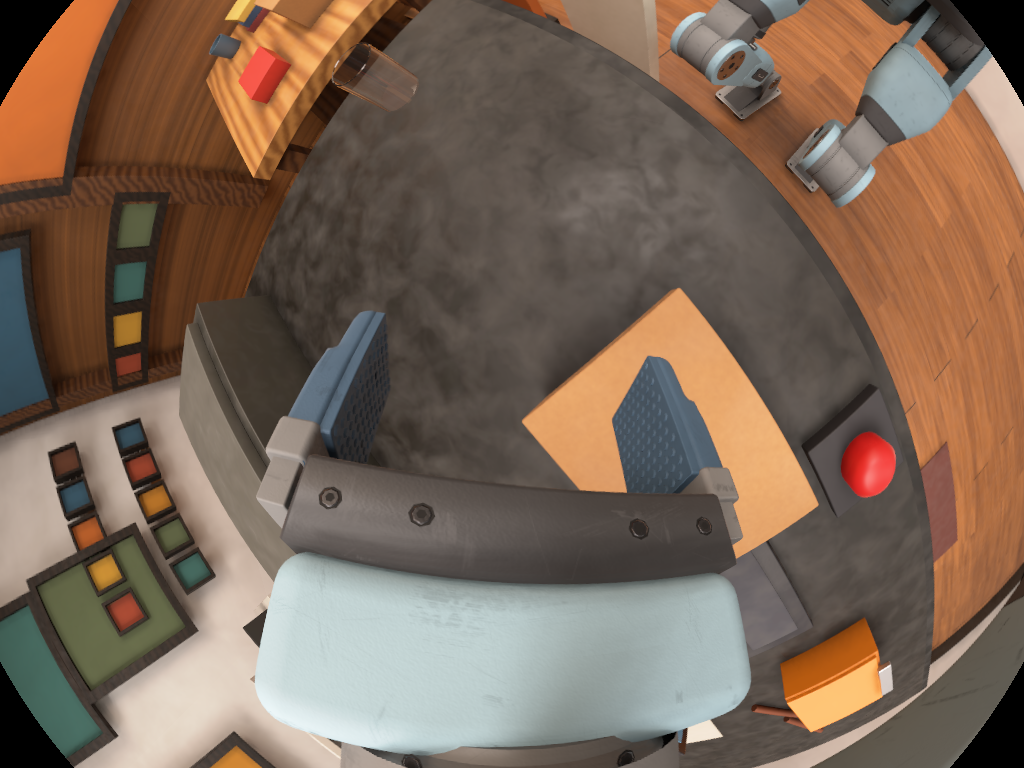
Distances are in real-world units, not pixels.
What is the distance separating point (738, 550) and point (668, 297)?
0.728ft

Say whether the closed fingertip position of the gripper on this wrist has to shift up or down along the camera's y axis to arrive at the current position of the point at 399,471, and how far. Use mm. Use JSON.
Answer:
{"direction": "down", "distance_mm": 22}

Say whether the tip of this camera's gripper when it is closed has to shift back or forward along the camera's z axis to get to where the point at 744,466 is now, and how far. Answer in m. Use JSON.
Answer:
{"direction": "forward", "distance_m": 0.091}

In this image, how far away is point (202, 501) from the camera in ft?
4.772

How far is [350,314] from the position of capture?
417 mm

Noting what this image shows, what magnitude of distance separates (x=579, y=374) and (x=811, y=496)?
0.736ft

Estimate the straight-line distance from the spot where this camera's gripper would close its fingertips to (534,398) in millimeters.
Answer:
221

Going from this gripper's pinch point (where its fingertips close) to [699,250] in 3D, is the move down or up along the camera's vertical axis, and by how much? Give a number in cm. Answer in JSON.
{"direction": "up", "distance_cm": 11.1}

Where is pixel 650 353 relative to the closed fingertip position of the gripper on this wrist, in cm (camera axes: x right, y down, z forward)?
(9.7, -1.7, 10.1)

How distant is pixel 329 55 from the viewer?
16.16 inches

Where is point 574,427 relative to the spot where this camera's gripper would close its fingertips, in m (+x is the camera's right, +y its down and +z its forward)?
(0.048, 0.038, 0.135)

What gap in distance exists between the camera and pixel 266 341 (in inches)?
16.89

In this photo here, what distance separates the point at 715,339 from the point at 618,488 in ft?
0.450

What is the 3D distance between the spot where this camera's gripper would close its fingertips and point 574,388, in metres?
0.137

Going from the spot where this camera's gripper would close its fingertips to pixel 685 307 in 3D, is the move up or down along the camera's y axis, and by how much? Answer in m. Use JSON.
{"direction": "up", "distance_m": 0.048}

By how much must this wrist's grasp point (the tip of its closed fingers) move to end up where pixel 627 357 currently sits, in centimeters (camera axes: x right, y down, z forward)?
(8.1, -1.4, 10.8)

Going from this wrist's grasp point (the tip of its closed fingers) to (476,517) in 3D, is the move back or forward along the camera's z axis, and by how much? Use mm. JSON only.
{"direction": "back", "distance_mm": 70}

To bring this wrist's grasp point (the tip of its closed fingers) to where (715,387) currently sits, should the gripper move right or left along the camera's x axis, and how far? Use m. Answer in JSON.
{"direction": "right", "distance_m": 0.143}

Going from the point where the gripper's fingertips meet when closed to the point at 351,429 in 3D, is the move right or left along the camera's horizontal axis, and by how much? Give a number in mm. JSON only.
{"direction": "left", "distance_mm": 45}

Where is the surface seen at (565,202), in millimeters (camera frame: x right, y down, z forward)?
(49, -167, 292)
